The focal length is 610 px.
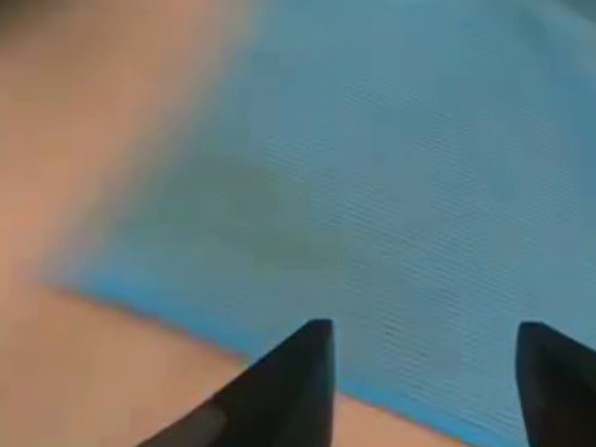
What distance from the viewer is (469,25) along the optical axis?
226 millimetres

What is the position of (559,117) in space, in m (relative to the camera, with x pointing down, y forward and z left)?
(-0.038, 0.212, -0.094)

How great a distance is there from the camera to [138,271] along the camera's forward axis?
168mm

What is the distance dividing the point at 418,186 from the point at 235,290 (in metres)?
0.07

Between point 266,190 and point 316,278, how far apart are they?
31 mm

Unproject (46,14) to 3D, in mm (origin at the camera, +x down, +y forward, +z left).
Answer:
(-65, 204, 77)

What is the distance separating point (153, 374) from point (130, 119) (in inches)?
3.06

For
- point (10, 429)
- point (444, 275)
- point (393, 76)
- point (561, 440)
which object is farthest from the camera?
point (393, 76)

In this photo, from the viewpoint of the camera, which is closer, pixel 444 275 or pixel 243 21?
pixel 444 275

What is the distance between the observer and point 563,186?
198mm

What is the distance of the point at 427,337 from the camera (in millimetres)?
169

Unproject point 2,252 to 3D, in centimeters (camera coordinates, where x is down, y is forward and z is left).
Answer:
(0.8, 16.7, 7.6)

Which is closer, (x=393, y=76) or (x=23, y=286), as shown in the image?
(x=23, y=286)

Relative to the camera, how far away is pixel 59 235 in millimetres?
171

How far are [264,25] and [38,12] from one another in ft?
0.23

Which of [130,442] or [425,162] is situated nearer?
[130,442]

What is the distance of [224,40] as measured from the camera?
0.21 m

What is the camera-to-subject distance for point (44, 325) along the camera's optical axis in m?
0.16

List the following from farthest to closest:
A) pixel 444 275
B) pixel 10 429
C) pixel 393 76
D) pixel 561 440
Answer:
pixel 393 76 > pixel 444 275 > pixel 10 429 > pixel 561 440

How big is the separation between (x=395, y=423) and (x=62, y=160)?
0.386ft

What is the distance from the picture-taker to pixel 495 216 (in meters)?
0.19

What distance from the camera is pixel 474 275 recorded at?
0.590 feet

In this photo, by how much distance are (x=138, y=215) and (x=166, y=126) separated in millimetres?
31
